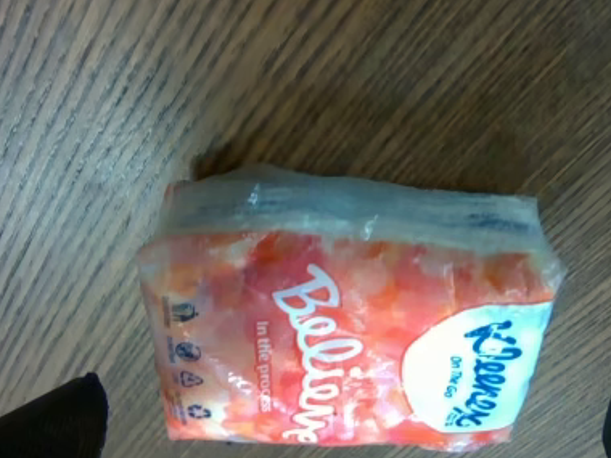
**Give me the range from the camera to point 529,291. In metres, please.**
0.085 m

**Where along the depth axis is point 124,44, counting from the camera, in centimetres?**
10.3 cm

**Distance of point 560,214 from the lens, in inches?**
4.4 in

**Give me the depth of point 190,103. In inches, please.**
4.2 in

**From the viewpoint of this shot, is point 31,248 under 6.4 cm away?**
no

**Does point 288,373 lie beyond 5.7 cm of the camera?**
yes

